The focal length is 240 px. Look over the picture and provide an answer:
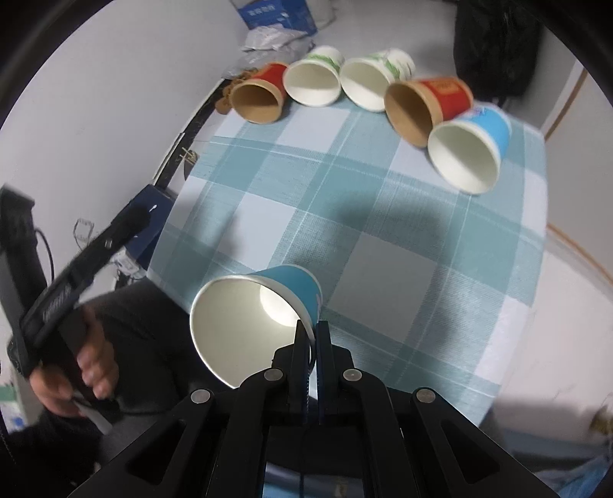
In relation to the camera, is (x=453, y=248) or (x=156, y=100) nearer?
(x=453, y=248)

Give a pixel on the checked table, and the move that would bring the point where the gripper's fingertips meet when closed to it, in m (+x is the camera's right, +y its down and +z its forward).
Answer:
(383,215), offset (0.064, -0.084, 0.078)

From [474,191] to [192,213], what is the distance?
0.327 meters

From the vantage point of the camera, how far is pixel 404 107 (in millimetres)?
202

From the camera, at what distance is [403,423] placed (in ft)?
0.205

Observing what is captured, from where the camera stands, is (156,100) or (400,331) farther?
(156,100)

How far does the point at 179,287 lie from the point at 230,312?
162 mm

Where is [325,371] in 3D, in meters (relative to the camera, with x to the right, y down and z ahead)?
(0.005, 0.038, 0.081)

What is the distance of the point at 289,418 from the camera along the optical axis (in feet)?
0.211

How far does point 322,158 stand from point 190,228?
0.185 metres

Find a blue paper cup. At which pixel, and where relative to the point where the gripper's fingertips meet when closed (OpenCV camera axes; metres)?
[255,318], offset (-0.041, 0.000, 0.031)

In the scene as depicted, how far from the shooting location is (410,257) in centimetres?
19.3

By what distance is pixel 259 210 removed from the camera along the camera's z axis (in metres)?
0.248

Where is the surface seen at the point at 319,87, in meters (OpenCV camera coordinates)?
(0.009, -0.226, 0.235)

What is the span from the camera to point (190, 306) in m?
0.252

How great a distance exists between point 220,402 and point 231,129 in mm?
346

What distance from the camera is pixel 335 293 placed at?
0.207 meters

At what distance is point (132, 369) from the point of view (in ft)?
0.642

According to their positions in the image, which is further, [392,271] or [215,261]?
[215,261]
